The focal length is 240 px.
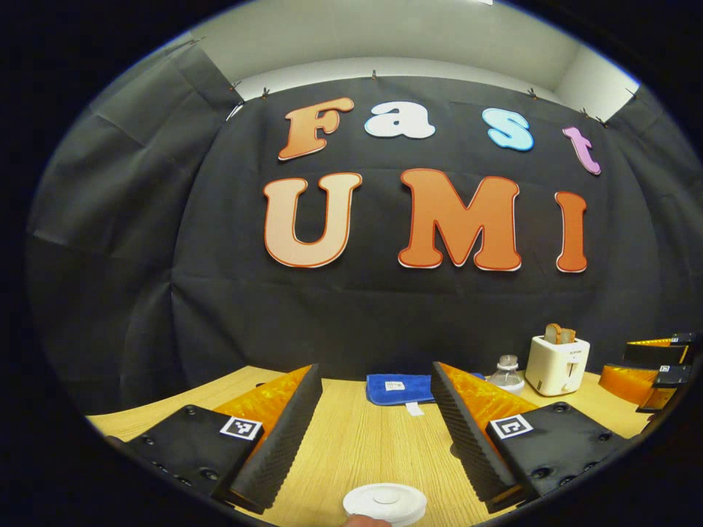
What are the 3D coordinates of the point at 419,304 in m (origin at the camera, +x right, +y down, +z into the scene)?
(0.190, 0.133, 0.632)

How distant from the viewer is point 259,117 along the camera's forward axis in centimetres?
74.7

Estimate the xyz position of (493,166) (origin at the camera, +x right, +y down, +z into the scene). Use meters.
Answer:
(0.465, -0.377, 0.620)

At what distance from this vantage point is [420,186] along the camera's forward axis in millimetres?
647

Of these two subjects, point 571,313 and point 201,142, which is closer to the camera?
point 571,313

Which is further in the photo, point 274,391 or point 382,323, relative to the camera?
point 382,323

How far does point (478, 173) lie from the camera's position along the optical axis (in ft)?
2.062

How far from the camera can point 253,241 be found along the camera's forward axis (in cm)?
72.5

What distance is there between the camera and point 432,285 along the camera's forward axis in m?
0.627

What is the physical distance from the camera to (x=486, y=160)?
2.058ft

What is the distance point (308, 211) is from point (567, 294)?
89.4 cm

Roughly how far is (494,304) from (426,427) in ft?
1.400

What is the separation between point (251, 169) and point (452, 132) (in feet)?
2.459

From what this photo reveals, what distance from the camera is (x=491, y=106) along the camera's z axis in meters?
0.655

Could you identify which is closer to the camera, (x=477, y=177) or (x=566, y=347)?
(x=566, y=347)

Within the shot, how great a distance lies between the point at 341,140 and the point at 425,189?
1.184 feet

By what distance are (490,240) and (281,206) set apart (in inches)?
25.74

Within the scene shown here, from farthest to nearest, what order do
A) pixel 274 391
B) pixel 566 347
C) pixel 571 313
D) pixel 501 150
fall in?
pixel 501 150 → pixel 571 313 → pixel 566 347 → pixel 274 391

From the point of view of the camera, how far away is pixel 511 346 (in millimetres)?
550

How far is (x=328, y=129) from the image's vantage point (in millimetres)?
724

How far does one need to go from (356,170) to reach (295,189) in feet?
0.684

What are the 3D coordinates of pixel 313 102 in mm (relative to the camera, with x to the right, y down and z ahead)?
(-180, -768, 756)

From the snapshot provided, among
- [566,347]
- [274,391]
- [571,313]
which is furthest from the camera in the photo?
[571,313]
